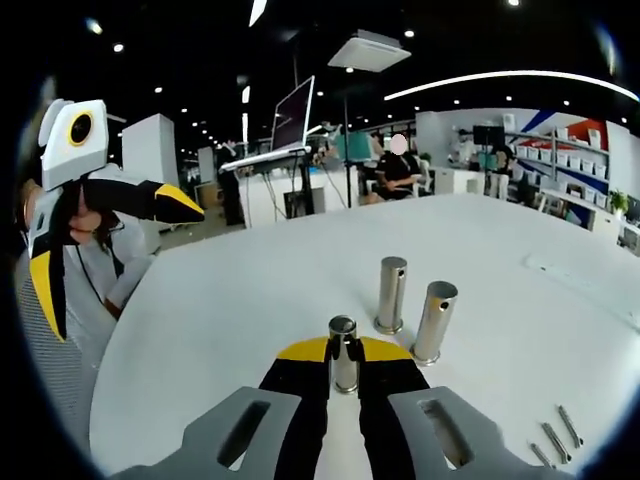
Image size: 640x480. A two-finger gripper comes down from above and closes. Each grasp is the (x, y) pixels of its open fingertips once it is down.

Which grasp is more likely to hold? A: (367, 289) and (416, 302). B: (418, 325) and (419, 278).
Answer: A

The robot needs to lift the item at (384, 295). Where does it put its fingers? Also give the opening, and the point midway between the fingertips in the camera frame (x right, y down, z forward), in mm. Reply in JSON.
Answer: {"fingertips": [[373, 308], [407, 284]], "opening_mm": 43, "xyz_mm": [46, 41, 160]}

